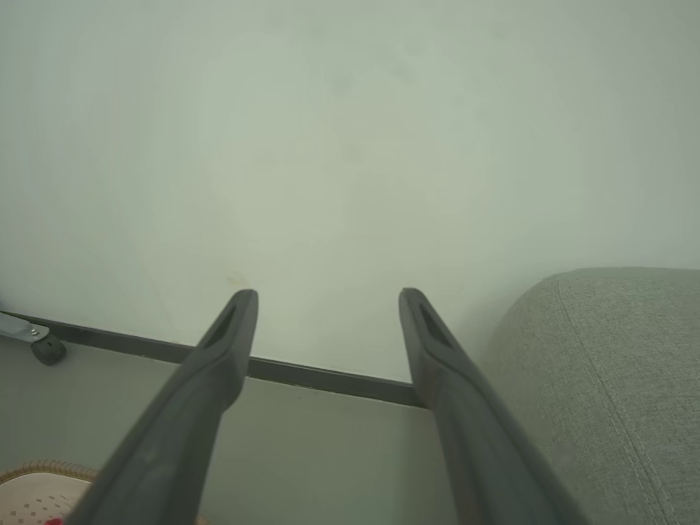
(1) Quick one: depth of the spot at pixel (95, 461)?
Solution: Approximately 50.7 cm.
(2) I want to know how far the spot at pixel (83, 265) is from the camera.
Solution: Its depth is about 62.8 cm.
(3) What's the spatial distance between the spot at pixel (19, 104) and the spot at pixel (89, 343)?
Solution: Around 46.4 cm.
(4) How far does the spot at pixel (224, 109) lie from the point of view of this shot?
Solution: Estimated at 43.8 cm.
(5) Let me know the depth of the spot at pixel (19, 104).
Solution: Close to 50.2 cm.
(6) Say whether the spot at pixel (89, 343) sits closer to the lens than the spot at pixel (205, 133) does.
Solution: no
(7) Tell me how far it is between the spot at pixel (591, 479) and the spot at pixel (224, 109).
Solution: Best guess: 48.7 cm.
